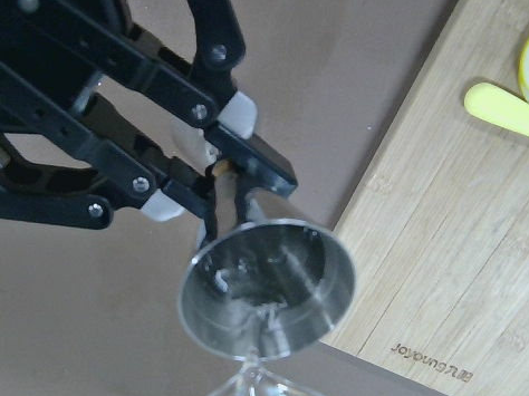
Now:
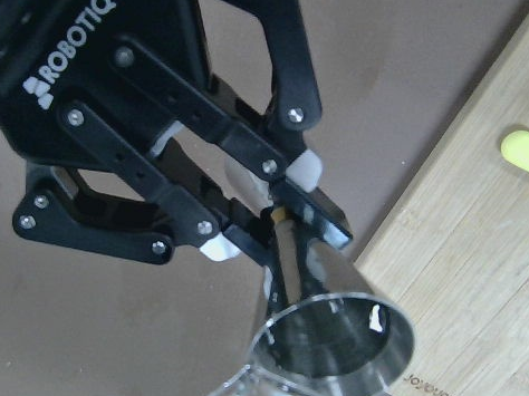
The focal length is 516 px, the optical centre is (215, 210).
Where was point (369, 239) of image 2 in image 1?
[344, 208]
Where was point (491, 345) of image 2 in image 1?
[475, 306]
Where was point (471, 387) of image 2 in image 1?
[460, 351]
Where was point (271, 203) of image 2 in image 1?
[214, 158]
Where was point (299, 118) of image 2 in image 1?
[223, 56]
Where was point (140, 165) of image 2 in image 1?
[62, 121]
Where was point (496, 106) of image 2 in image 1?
[455, 60]
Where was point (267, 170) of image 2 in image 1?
[198, 116]
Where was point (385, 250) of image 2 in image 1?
[359, 218]
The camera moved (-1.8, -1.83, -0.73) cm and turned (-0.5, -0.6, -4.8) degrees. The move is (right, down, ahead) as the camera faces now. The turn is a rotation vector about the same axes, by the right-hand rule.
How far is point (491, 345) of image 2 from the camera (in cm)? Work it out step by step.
Match in image 1: (475, 306)
Lens distortion: small
Without the rotation = (475, 306) rotated by (0.5, 0.6, 4.8) degrees = (473, 324)
Shift in y = 324 - 345 = -21 px
Pixels from centre = 324 - 210 = 114 px
Depth = (focal length * move down - pixels from centre * move ahead) / shift = (516 * (-1.83) - 114 * (-0.73)) / (-21) = (-944.28 - (-83.22)) / (-21) = -861.06 / (-21) = 41.0 cm
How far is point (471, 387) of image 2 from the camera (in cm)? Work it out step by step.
Match in image 1: (460, 351)
Lens distortion: small
Without the rotation = (460, 351) rotated by (0.5, 0.6, 4.8) degrees = (453, 367)
Shift in y = 367 - 387 = -20 px
Pixels from centre = 367 - 210 = 157 px
Depth = (focal length * move down - pixels from centre * move ahead) / shift = (516 * (-1.83) - 157 * (-0.73)) / (-20) = (-944.28 - (-114.61)) / (-20) = -829.67 / (-20) = 41.5 cm
